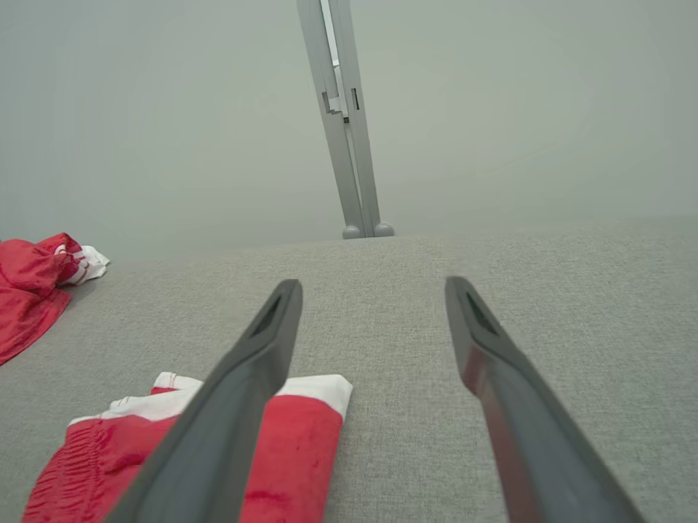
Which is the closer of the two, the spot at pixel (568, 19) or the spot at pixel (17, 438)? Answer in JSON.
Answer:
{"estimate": "spot at pixel (17, 438)"}
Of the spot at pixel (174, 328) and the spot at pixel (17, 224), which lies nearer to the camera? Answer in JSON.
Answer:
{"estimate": "spot at pixel (174, 328)"}
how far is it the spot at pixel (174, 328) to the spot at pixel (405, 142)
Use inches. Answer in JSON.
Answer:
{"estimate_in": 19.3}
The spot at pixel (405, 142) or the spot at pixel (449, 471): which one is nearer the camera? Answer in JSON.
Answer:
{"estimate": "spot at pixel (449, 471)"}
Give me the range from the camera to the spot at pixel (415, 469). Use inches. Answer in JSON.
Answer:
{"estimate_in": 7.9}
